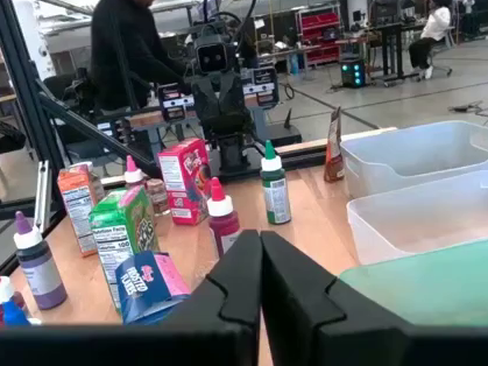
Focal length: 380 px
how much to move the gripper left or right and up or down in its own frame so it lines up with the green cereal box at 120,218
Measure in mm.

The sideways and vertical offset from the gripper's axis to the green cereal box at 120,218 is 115 mm to the left and 107 mm down.

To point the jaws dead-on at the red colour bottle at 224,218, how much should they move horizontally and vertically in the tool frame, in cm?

The sideways and vertical offset from the gripper's axis to the red colour bottle at 224,218 is 1.4 cm to the left and 12.5 cm down.

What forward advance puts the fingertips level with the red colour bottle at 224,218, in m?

I'd say 0.276 m.

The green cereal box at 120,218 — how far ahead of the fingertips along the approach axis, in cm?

The green cereal box at 120,218 is 23.9 cm ahead.

